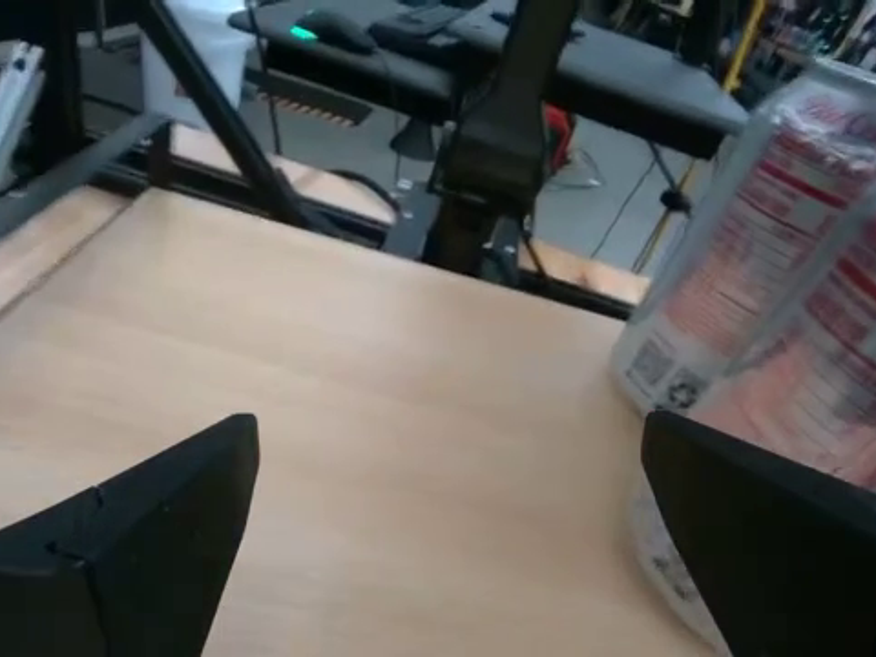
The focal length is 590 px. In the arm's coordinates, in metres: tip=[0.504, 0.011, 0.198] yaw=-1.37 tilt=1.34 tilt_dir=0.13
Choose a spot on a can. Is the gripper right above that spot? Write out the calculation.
Can: pixel (847, 126)
Where the gripper would land: (381, 603)
Error right in the picture ≈ 0.092 m
Error up in the picture ≈ 0.075 m
Picture right, in the arm's axes = (cos(yaw), sin(yaw)) = (cos(-1.37), sin(-1.37)) = (0.199, -0.980)
Picture up, in the arm's axes = (-sin(yaw), cos(yaw)) = (0.980, 0.199)
Move = error right × picture right + error up × picture up = 0.092 × (0.199, -0.980) + 0.075 × (0.980, 0.199) = (0.092, -0.075) m
Target = tip + move = (0.504, 0.011) + (0.092, -0.075) = (0.596, -0.064) m
Distance to move = √(0.092² + (-0.075)²) = 0.119 m
Lined up (within 0.02 m)? 0.119 ≥ 0.02, so no
